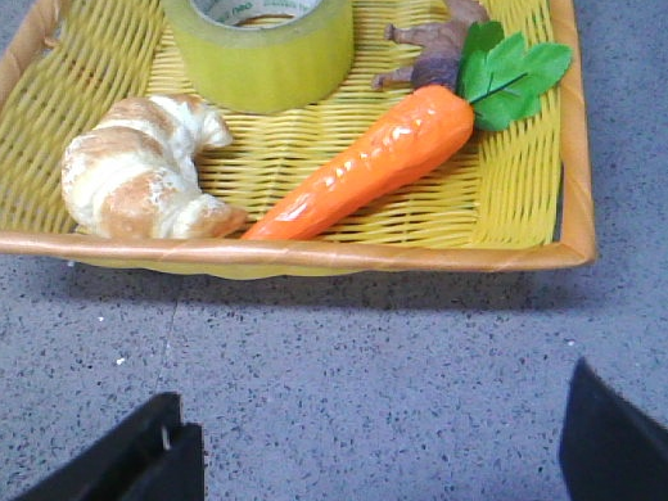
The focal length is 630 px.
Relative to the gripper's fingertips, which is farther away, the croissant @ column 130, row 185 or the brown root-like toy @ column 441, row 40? brown root-like toy
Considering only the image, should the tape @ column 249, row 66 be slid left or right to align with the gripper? right
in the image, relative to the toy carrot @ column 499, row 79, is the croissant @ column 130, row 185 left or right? left
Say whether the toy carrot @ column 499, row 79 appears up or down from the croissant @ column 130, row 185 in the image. up
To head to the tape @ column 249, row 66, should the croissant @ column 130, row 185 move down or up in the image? up
